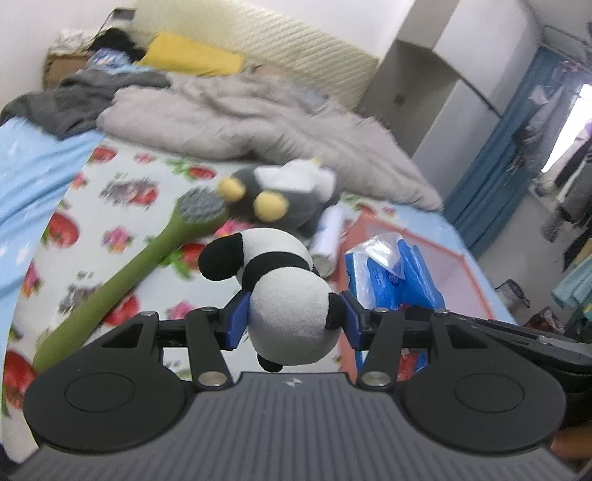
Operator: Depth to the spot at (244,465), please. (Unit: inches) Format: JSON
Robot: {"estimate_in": 1.4}
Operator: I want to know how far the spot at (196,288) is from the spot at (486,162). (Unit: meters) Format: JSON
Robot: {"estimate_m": 2.614}
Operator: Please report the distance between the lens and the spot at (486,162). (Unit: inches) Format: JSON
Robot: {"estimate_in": 80.1}
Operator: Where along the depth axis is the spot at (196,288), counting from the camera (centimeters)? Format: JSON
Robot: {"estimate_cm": 39.2}
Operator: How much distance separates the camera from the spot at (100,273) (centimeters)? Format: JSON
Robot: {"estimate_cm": 33.0}
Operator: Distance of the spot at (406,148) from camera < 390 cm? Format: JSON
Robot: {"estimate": true}
